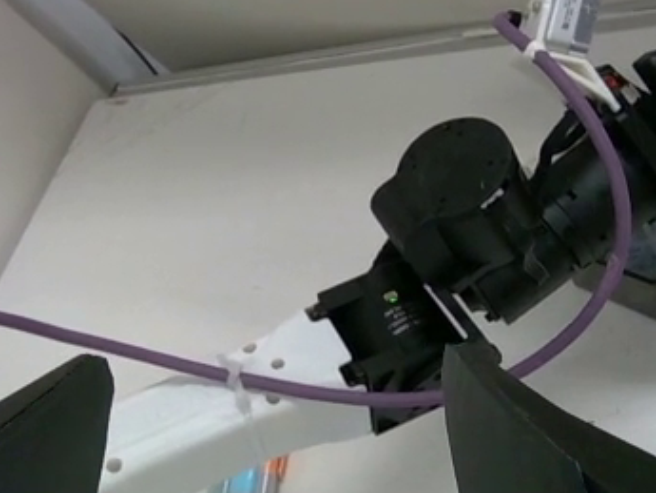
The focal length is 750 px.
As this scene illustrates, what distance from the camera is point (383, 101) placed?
75.0 centimetres

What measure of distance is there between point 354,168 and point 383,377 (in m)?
0.374

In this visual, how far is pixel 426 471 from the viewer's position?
0.528 m

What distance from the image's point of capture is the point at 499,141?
354 mm

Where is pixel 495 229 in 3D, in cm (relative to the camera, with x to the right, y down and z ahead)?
(7.7, -0.8, 35.1)

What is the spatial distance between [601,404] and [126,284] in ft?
1.606

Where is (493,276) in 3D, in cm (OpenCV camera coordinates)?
(8.1, 1.5, 37.0)

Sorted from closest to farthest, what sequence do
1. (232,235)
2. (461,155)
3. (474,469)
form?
(474,469)
(461,155)
(232,235)

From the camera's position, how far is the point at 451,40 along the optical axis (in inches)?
29.31

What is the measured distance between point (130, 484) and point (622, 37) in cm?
54.3

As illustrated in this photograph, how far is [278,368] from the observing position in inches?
14.83

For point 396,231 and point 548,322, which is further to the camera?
point 548,322

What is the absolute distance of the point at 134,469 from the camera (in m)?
0.353

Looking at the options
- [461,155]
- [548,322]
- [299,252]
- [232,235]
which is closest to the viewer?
[461,155]

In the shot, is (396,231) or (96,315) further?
(96,315)

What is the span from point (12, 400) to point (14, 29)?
961 millimetres

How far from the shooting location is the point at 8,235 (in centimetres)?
94.3

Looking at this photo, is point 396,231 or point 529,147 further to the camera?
point 529,147

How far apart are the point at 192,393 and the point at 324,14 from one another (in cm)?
56.3

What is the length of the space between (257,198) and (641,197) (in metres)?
0.453

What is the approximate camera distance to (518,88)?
677mm

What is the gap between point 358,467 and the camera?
1.817ft

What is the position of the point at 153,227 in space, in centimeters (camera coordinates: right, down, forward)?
(-19.1, -2.0, 81.4)
